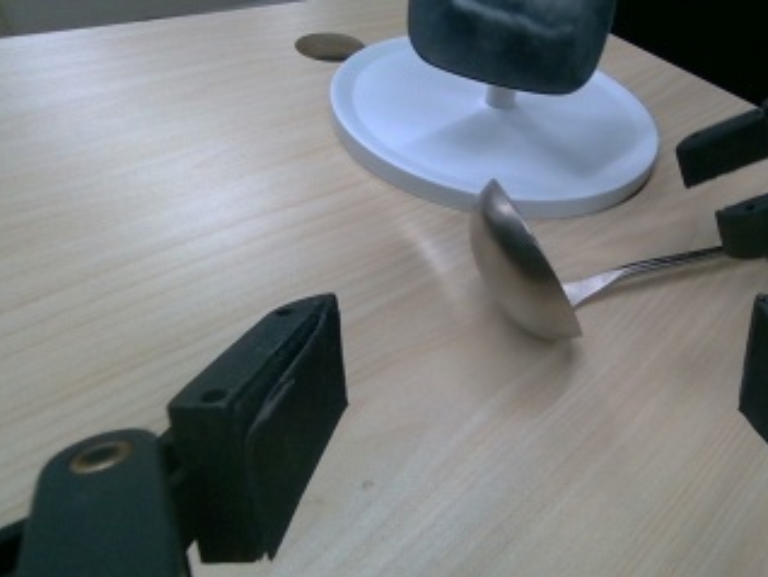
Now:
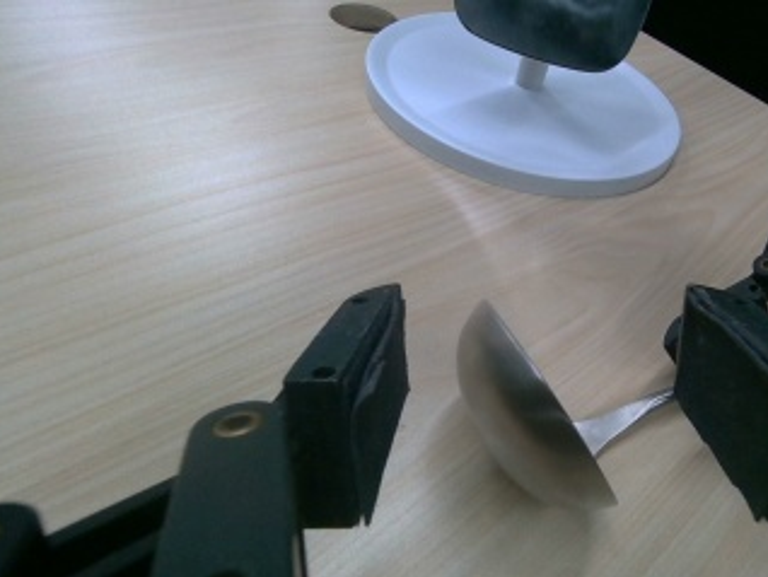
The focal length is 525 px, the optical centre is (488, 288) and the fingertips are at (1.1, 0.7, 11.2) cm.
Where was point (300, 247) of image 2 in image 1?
[265, 295]
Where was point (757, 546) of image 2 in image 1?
out of view
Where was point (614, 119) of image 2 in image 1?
[590, 133]
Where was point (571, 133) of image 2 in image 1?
[545, 152]
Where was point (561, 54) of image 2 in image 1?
[525, 78]
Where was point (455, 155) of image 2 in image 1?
[423, 185]
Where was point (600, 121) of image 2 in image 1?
[575, 137]
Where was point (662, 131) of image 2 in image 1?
[641, 142]
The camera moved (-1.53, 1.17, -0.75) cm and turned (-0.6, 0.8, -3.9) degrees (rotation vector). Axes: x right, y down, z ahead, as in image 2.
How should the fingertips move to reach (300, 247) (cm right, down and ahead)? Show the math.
Same point in image 1: (265, 295)
Lens distortion: small
Corrected for the turn = (265, 295) rotated by (0.6, -0.8, 3.9) degrees = (257, 274)
Parallax in x = 257 - 300 = -43 px
Pixels from centre = 257 - 488 = -231 px
Depth = (focal length * move right - pixels from centre * move ahead) / parallax = (525 * (-1.53) - (-231) * (-0.75)) / (-43) = (-803.25 - 173.25) / (-43) = -976.5 / (-43) = 22.7 cm
Right of the camera = (x - centre x) * depth / focal length = (300 - 488) * 22.7 / 525 = -8.1 cm
Down from the camera = (y - centre y) * depth / focal length = (247 - 288) * 22.7 / 525 = -1.8 cm
From the fingertips = (right, down, depth) - fingertips = (-8.1, -1.8, 22.7) - (1.1, 0.7, 11.2) = (-9.2, -2.5, 11.5) cm
Is that point where the fingertips would close? no
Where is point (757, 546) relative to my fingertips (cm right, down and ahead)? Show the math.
Same point in image 1: out of view, so can't triangulate
Estimated depth: about 17.3 cm
Right of the camera: about 9.0 cm
Down from the camera: about 8.6 cm
From the fingertips = (right, down, depth) - fingertips = (9.0, 8.6, 17.3) - (1.1, 0.7, 11.2) = (7.9, 7.9, 6.1) cm
Is that point where the fingertips would close? no
